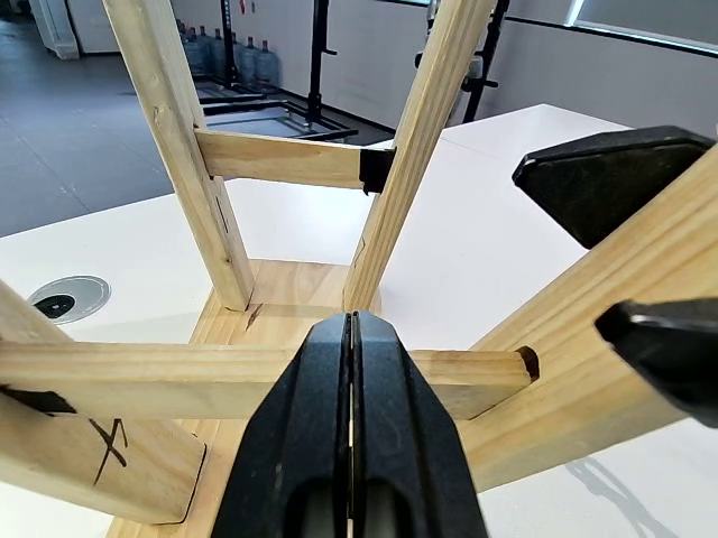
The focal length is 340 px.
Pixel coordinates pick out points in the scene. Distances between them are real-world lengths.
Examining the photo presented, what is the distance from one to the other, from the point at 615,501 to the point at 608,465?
0.02 meters

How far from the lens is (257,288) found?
283 millimetres

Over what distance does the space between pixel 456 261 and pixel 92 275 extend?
319 mm

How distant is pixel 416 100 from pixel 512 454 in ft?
0.55

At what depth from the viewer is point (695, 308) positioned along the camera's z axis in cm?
6.0

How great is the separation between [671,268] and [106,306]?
1.016 ft

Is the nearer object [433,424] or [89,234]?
[433,424]

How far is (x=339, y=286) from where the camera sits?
29.8 centimetres

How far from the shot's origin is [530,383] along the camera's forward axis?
0.325ft

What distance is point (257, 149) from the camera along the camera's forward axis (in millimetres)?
189

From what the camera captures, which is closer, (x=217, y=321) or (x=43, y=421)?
(x=43, y=421)

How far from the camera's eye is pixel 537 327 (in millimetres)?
101

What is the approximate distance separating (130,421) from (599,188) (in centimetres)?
19.2

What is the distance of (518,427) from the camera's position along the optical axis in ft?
0.34

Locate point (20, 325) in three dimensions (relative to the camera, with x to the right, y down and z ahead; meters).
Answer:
(-0.107, 0.010, 0.107)

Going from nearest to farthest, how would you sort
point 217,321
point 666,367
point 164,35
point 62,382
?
point 666,367 < point 62,382 < point 164,35 < point 217,321

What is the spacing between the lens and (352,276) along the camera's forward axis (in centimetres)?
26.1

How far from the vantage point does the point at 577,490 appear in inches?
7.78

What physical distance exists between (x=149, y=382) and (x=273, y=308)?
17.9 centimetres

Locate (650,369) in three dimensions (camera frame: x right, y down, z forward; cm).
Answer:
(5.2, 1.3, 6.0)

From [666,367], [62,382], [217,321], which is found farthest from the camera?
[217,321]

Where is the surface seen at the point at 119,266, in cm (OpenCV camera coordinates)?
(-19.6, -2.2, 28.1)

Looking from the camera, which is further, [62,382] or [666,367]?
[62,382]
